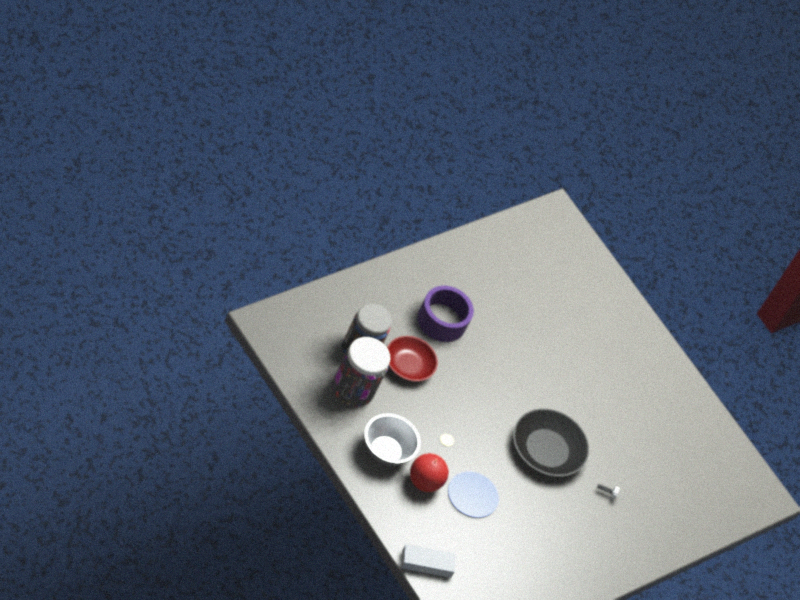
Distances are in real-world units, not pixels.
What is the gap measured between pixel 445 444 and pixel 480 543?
0.204m

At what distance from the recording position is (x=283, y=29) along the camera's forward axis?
6.563m

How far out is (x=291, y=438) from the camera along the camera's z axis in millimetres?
5887

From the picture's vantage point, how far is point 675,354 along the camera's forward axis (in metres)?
5.237

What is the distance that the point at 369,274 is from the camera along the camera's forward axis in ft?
16.860

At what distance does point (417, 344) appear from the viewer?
5058mm

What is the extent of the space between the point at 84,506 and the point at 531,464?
1.117m

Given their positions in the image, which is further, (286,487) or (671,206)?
(671,206)

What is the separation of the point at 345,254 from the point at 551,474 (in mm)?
1383

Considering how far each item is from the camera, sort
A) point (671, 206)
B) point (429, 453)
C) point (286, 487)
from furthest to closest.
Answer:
1. point (671, 206)
2. point (286, 487)
3. point (429, 453)

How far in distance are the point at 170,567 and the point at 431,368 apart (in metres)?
0.886

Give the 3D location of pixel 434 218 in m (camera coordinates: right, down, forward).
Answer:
(0.079, -0.186, 6.356)

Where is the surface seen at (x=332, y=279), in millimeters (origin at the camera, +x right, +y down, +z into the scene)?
(-124, -38, 5107)

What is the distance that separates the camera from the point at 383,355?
489.2 centimetres

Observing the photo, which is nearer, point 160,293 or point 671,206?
point 160,293

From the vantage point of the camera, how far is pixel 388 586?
5741 millimetres

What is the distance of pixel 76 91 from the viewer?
6.273m
